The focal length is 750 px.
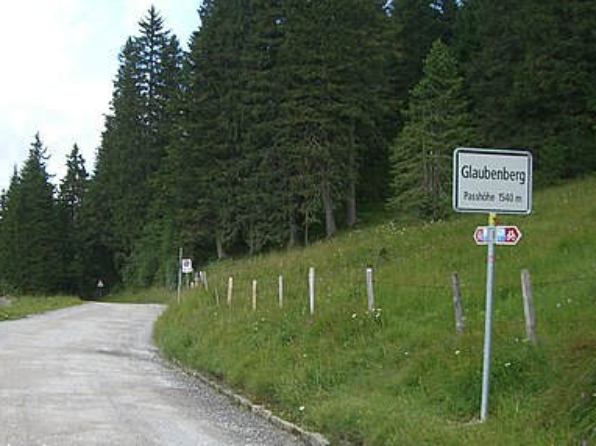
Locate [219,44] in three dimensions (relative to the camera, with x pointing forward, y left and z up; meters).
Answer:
(50.06, 5.21, 11.63)

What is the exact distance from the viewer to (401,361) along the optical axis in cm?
1054

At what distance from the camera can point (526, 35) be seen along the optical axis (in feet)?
150

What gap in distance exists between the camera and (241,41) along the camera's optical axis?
49074 mm

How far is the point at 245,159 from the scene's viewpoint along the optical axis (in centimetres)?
4614

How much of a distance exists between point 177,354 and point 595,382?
1312 cm

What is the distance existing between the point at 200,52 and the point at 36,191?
1179 inches

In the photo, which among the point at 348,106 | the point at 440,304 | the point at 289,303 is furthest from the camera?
the point at 348,106

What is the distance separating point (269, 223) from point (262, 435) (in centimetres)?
3541

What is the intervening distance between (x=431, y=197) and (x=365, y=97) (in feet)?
36.8

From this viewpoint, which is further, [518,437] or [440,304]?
[440,304]

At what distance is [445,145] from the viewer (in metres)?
36.1

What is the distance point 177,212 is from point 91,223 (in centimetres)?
2783

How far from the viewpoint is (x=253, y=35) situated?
4625 cm

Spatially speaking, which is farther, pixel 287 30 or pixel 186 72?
pixel 186 72

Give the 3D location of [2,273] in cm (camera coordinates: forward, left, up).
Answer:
(7300, 2960, -499)

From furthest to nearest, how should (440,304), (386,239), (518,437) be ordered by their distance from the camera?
(386,239) > (440,304) > (518,437)

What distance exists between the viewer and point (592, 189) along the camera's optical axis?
30.9m

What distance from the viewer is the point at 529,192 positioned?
8.25 metres

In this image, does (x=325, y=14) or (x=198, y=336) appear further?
(x=325, y=14)

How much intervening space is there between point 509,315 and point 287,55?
110ft

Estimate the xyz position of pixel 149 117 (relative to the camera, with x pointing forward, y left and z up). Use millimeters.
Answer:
(65531, 12985, 9147)

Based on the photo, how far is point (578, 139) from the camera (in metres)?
43.4
